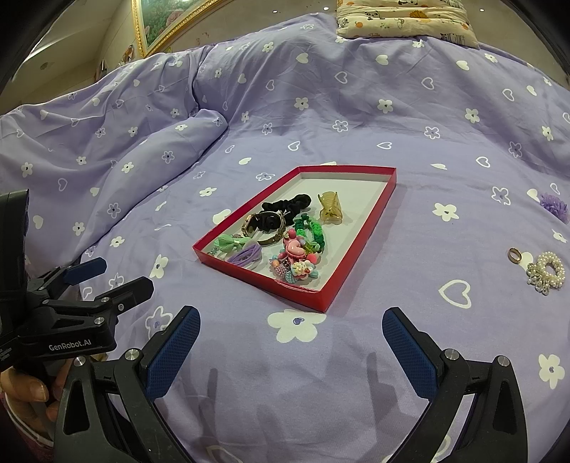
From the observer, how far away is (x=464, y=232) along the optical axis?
0.218 m

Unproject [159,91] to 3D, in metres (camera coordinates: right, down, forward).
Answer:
(-0.568, -0.666, 0.652)

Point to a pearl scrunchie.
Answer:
(547, 271)

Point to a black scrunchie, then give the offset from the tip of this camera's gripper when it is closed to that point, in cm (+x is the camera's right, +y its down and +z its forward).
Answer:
[285,204], offset (-0.8, -9.8, 21.0)

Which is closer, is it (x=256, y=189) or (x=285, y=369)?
(x=285, y=369)

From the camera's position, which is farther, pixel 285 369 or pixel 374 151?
pixel 374 151

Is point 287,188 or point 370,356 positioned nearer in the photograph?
point 370,356

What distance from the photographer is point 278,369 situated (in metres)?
0.133

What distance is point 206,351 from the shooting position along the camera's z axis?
0.153 m

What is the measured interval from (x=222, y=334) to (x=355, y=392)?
0.113 meters

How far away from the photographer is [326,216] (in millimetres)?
298

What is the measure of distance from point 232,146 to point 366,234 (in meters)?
0.602

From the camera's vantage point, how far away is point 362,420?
0.312 feet

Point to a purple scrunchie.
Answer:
[553, 206]

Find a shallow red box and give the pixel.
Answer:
[357,246]

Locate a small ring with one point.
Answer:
(513, 255)

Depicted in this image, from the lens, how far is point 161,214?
458mm

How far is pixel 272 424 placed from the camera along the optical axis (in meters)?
0.104

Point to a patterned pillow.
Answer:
[405,17]

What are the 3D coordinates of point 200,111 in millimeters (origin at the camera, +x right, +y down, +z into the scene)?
(-369, -549, 733)

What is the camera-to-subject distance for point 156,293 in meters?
0.233

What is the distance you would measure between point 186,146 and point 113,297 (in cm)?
68.5

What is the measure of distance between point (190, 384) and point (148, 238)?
0.338 metres
